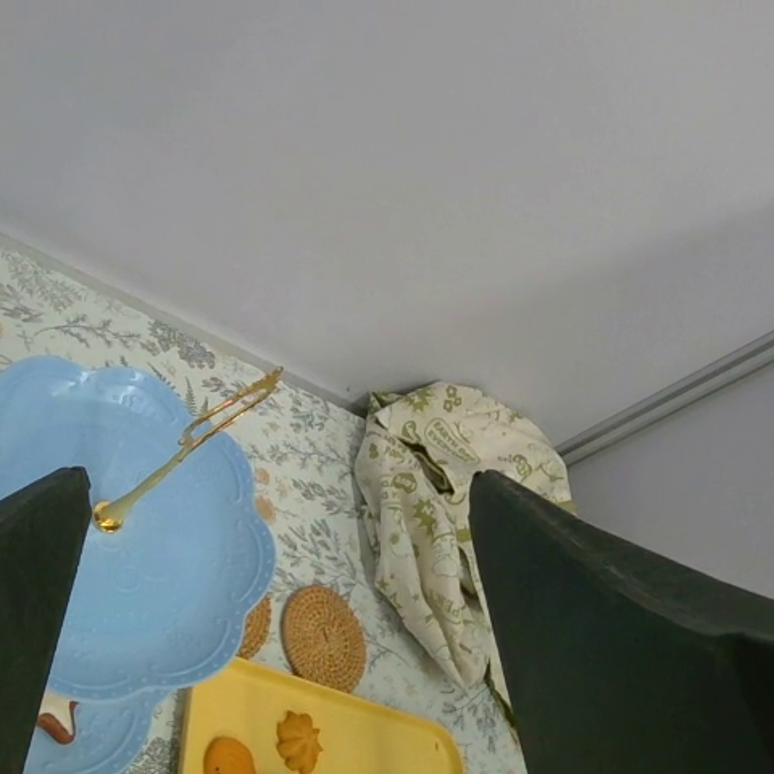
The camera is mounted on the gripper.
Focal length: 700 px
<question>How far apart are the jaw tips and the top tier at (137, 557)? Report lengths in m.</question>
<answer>0.169</answer>
